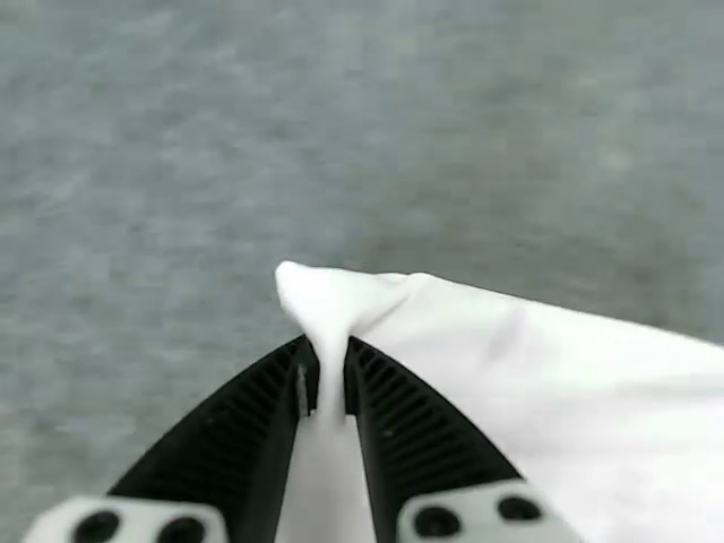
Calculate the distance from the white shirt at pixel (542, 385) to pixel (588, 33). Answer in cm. 16.5
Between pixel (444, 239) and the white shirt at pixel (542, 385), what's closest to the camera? white shirt at pixel (542, 385)
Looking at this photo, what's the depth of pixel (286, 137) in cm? 19.3
